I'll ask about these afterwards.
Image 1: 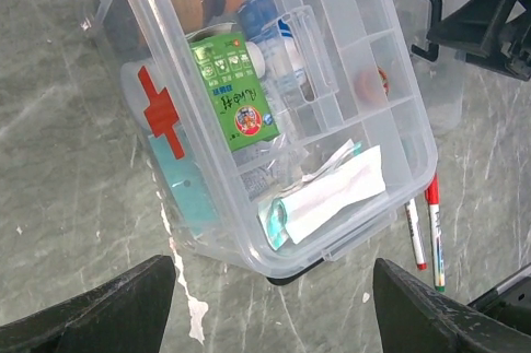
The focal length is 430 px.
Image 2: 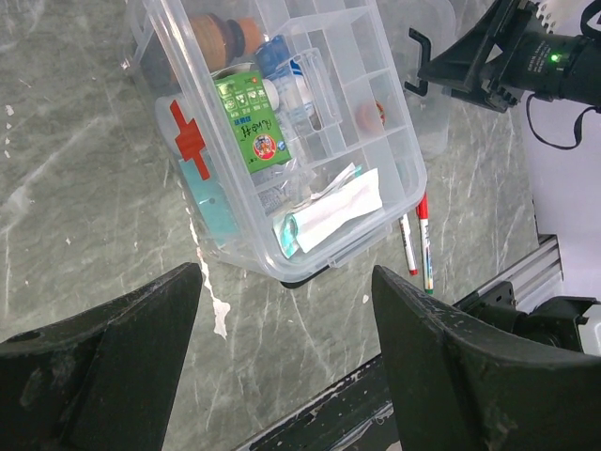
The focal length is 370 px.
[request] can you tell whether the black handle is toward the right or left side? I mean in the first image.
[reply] right
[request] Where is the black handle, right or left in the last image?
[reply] right
